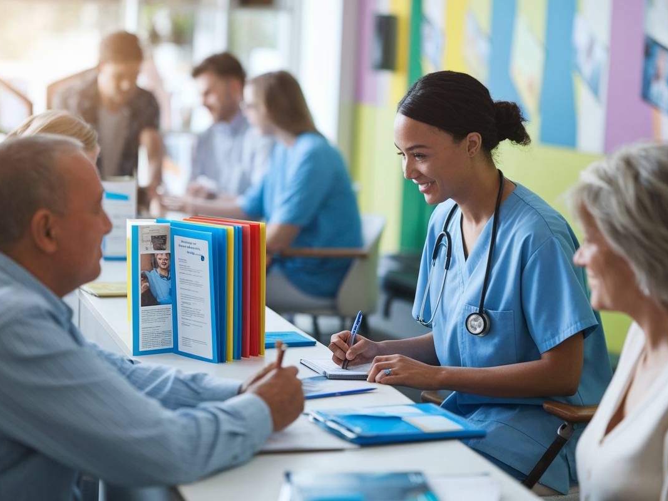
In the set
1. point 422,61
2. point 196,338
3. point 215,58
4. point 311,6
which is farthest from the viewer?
point 311,6

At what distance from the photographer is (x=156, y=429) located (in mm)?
1123

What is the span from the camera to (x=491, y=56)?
4.83 metres

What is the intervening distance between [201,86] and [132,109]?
505 mm

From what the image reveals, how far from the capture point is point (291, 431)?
142 centimetres

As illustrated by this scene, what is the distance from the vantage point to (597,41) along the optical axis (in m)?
3.82

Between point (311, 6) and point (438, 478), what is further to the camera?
point (311, 6)

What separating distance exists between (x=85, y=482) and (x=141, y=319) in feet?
1.45

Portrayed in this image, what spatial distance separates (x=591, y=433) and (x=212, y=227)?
3.00 ft

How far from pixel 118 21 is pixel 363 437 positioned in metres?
6.32

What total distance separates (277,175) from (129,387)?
3.27 m

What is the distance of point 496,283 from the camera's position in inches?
75.0

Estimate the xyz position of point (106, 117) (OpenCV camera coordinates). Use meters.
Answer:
(-1.40, -0.82, 4.68)

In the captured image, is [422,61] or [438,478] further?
[422,61]

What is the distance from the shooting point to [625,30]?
143 inches

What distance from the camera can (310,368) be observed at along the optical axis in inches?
72.7

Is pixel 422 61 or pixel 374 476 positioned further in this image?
pixel 422 61

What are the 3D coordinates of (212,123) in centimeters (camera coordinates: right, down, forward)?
(-85, -89, 535)

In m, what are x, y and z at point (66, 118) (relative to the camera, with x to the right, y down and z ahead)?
(-0.81, -0.40, 2.32)

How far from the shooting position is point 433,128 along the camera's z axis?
195 centimetres

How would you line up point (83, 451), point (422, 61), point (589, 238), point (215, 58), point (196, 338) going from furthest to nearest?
1. point (422, 61)
2. point (215, 58)
3. point (196, 338)
4. point (589, 238)
5. point (83, 451)

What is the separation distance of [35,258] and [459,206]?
3.99 ft

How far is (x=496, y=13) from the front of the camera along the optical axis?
15.7 ft
